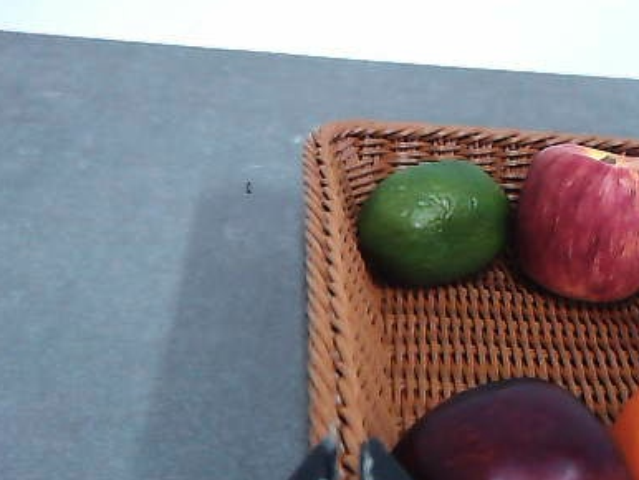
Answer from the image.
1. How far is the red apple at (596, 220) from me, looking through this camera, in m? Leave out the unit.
0.326
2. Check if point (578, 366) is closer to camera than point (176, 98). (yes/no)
yes
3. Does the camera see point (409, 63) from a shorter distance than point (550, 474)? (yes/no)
no
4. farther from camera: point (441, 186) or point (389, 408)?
point (441, 186)
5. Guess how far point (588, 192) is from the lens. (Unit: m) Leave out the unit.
0.327
